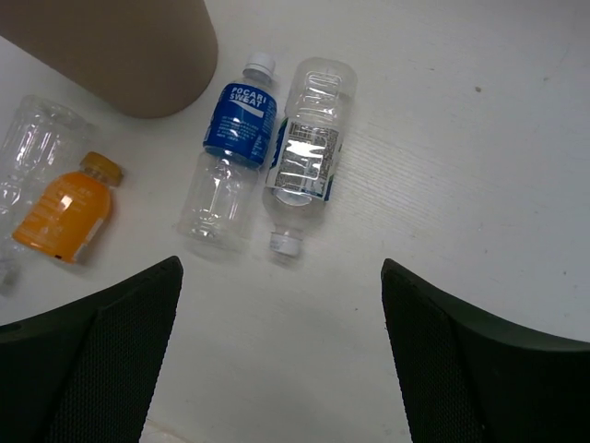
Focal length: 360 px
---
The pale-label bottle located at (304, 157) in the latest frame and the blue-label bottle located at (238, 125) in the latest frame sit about 0.074 m from each other.
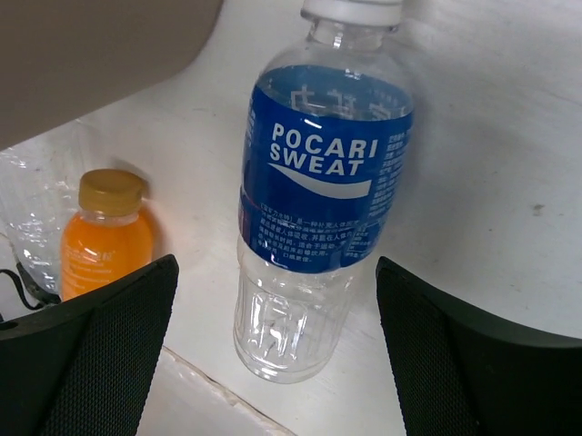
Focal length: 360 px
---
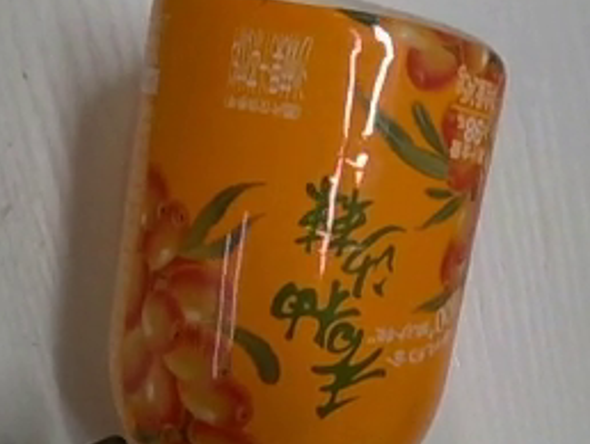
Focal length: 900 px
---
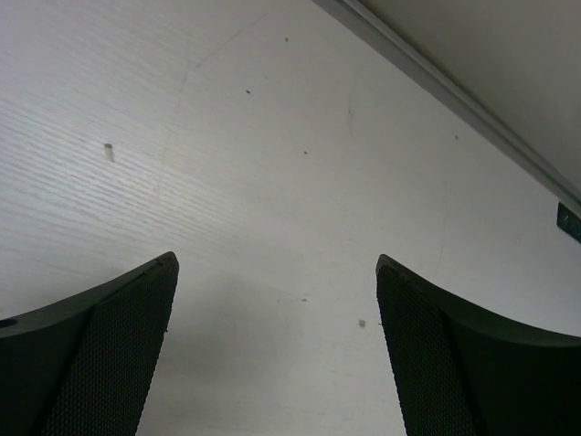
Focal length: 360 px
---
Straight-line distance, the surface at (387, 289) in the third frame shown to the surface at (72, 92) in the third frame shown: 0.092 m.
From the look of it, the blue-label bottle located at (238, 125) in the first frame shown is 0.354 m from the camera.
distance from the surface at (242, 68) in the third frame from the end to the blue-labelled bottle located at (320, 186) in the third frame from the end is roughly 0.093 m
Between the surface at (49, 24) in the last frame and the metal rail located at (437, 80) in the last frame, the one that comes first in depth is the surface at (49, 24) in the last frame.
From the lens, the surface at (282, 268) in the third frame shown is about 0.133 m away.
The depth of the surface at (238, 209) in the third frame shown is 0.134 m.
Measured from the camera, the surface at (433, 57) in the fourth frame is 0.333 m away.
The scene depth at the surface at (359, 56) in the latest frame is 0.289 m.
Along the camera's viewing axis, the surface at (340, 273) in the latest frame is 0.263 m out.
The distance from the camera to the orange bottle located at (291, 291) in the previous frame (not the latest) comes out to 0.133 m.
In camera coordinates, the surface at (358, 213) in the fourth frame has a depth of 0.276 m.
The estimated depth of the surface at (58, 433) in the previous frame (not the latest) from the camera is 0.187 m.
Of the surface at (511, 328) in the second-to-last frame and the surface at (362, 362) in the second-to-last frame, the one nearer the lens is the surface at (362, 362) in the second-to-last frame.
